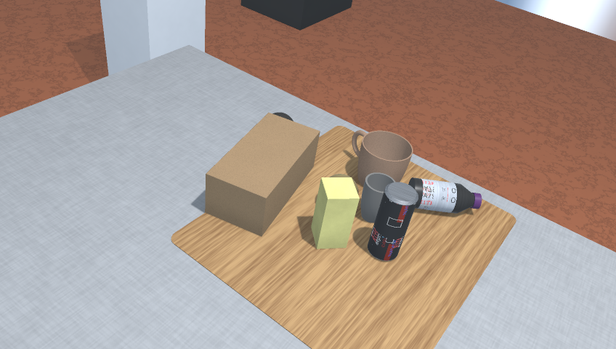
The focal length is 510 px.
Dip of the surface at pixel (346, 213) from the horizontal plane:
90 deg
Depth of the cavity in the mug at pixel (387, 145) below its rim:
83 mm
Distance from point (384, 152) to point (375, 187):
134 mm
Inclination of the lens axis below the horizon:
38 deg
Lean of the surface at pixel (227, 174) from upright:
90 deg
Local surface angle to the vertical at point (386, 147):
4 deg
